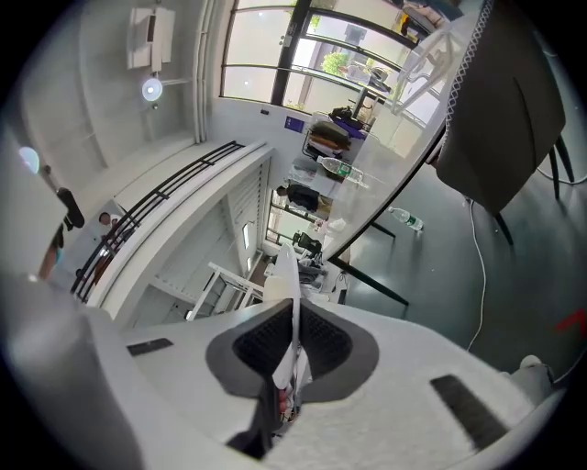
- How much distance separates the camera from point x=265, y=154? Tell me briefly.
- About 321 centimetres.
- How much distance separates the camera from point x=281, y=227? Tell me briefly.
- About 616 centimetres.
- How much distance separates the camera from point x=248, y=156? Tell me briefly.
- About 291 centimetres.
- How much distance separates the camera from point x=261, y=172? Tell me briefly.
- About 410 centimetres.
